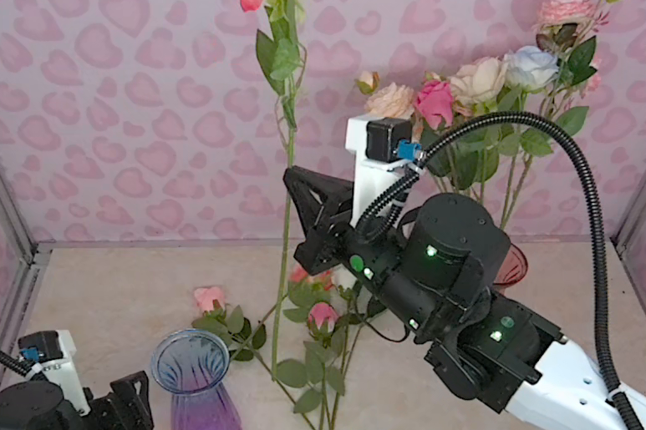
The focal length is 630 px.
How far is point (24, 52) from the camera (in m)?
0.969
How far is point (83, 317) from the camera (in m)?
1.138
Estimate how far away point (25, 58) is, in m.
0.975
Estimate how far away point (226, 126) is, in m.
1.077
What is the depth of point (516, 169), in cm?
87.8
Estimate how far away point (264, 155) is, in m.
1.117
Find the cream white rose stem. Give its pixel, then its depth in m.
(476, 83), 0.799 m
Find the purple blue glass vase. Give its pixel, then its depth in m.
(190, 364), 0.850 m
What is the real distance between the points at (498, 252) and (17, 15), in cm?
82.0
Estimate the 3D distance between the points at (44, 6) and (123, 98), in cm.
17.2
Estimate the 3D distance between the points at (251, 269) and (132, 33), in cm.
45.9
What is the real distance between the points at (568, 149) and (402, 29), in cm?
53.3
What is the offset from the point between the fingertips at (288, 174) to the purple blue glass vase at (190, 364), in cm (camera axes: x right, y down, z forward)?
-13.4, 21.2, 23.8
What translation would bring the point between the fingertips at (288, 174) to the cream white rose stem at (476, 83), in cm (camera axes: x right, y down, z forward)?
23.9, -15.3, 18.8
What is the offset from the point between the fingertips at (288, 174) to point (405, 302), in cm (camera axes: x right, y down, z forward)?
9.9, 12.5, -8.8
